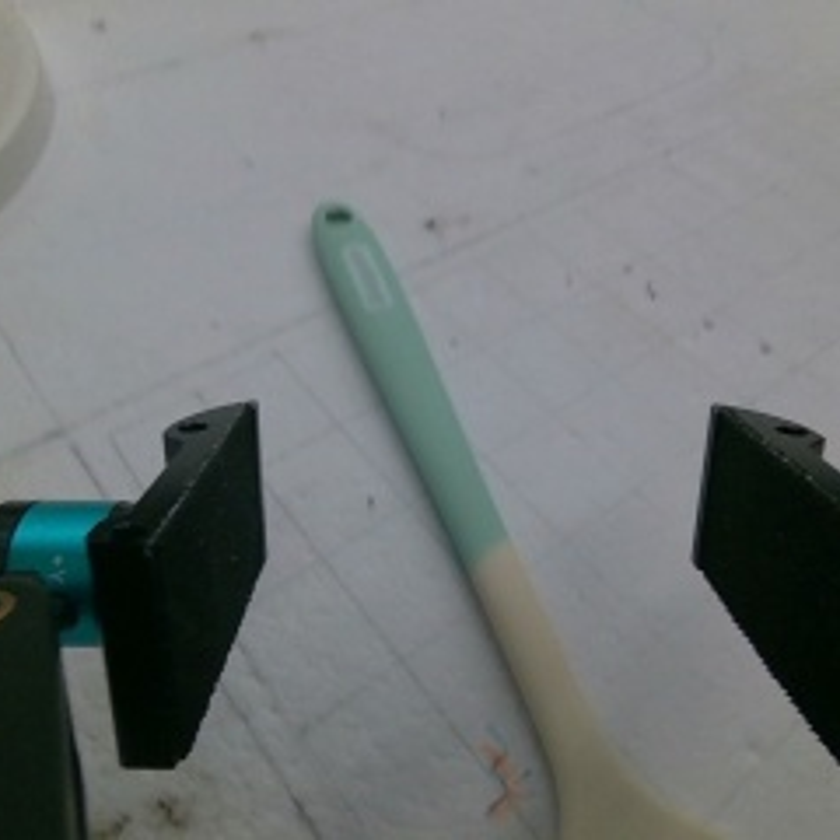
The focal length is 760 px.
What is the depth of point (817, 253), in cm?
20.7
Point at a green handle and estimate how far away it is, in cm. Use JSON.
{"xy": [369, 299], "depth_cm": 17.4}
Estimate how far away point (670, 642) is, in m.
0.133
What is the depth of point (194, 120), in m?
0.227
